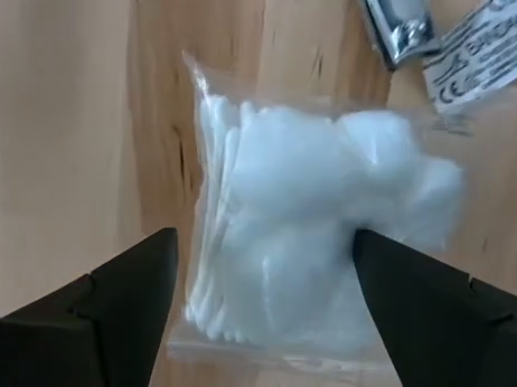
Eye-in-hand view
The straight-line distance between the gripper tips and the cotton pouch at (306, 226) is 1.5 cm.
